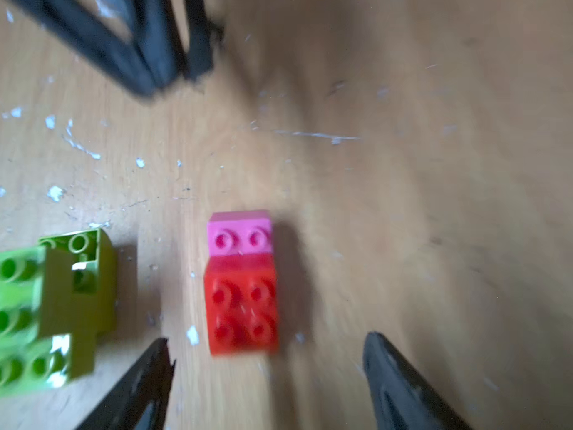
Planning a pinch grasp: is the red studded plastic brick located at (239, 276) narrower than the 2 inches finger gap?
yes
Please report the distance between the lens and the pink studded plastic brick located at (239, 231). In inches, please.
5.6 inches
